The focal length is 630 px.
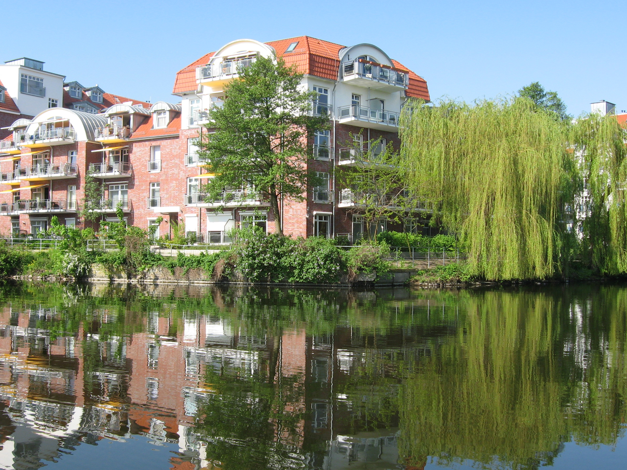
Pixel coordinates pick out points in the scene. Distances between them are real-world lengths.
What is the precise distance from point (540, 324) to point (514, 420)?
33.4 feet

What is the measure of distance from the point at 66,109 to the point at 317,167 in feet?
78.6

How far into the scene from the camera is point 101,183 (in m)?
48.8

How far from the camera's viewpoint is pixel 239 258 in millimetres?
33190

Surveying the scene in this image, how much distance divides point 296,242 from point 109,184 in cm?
2246

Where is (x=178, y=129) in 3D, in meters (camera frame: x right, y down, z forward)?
(-9.78, -7.59, 44.94)

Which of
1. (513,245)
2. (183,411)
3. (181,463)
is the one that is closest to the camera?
(181,463)

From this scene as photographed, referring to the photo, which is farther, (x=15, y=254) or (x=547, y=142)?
(x=15, y=254)

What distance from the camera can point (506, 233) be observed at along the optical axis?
1186 inches

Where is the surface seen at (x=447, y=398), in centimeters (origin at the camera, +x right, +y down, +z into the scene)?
(189, 232, 891)

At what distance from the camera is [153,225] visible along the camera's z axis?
43445mm

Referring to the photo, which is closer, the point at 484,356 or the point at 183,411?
the point at 183,411

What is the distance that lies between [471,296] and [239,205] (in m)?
18.0

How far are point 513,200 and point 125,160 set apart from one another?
30.1m

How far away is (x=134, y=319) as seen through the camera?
1748 centimetres

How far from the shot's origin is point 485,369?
10.9 meters

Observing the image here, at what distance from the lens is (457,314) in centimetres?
1993

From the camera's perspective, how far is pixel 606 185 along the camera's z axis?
35.3 meters

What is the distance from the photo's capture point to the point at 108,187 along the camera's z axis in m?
48.6

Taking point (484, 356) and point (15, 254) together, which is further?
point (15, 254)

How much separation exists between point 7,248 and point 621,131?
37.3 meters

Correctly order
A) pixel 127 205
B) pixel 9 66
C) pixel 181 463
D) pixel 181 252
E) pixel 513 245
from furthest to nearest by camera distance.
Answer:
pixel 9 66 > pixel 127 205 > pixel 181 252 > pixel 513 245 > pixel 181 463

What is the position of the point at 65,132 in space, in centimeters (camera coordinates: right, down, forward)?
(-1959, -808, 4878)
